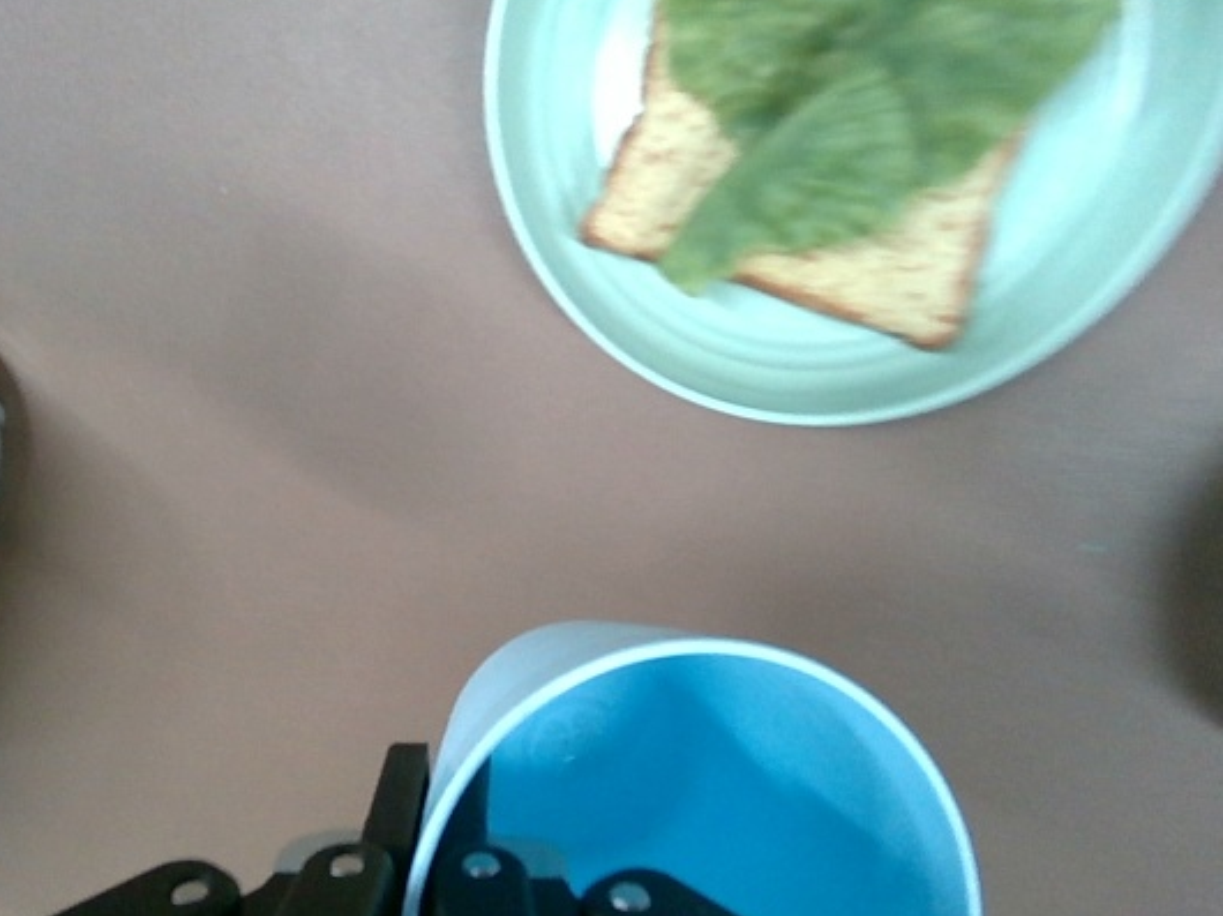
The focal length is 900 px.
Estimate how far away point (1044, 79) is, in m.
0.23
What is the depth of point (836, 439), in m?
0.30
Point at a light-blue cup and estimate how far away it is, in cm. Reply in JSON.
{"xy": [723, 764], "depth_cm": 19.3}
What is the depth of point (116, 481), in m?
0.37
